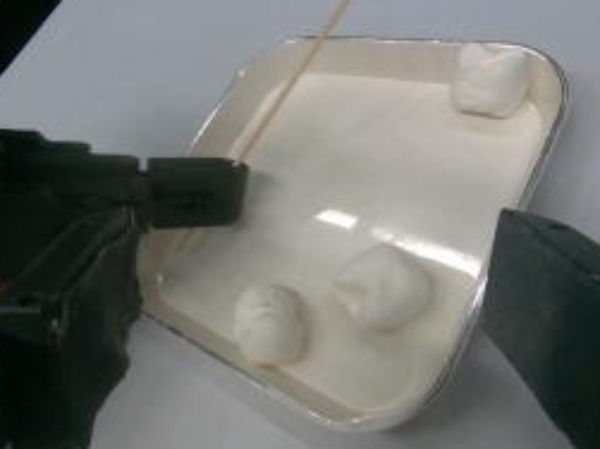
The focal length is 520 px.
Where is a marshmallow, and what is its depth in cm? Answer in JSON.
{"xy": [491, 75], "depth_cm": 19.1}
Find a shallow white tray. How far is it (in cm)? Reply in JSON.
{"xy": [381, 168], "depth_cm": 21.2}
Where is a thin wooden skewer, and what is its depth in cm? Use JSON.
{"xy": [347, 3], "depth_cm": 28.4}
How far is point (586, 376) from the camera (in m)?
0.069
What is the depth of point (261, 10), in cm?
32.2
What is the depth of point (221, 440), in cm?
18.5
